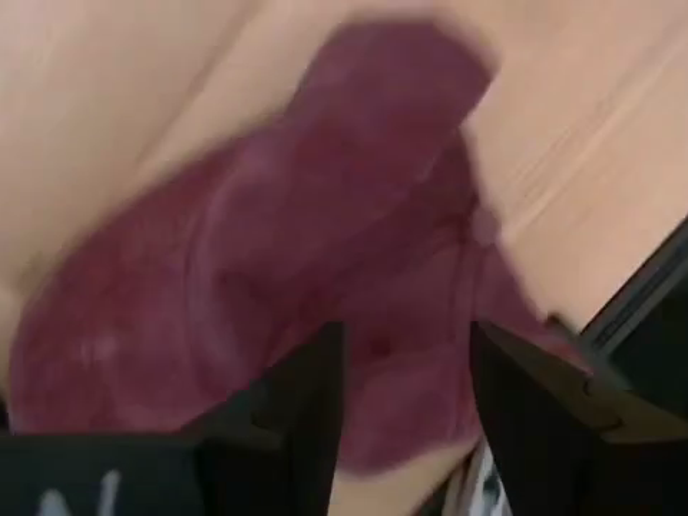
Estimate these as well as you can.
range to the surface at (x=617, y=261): 0.224 meters
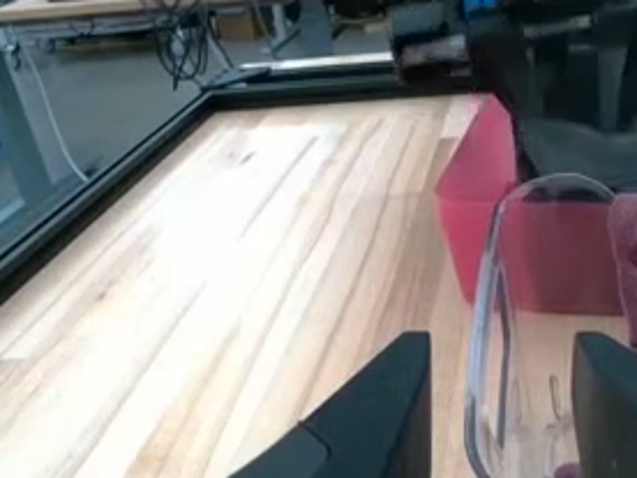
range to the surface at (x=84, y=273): 0.520 meters
